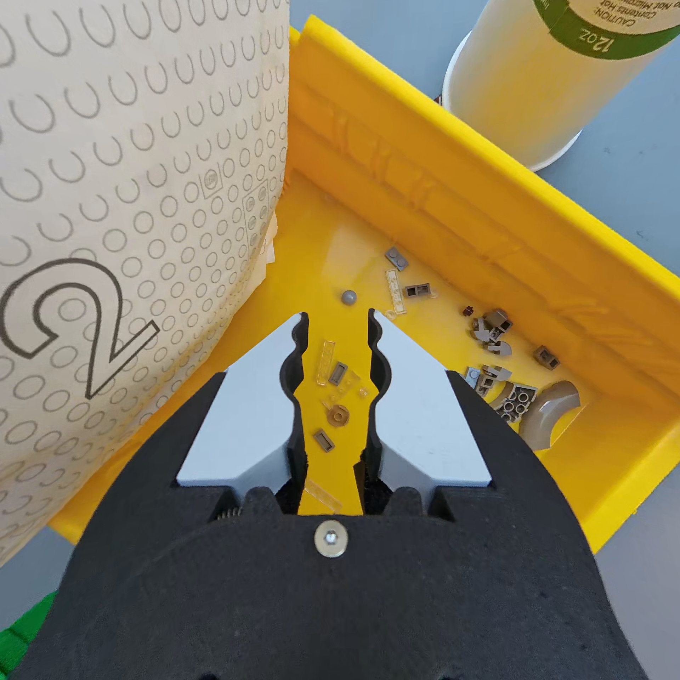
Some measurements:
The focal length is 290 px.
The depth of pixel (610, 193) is 7.5 in.
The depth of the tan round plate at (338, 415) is 8.1 in.
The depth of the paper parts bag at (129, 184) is 2.7 in.
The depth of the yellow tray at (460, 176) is 4.3 in.
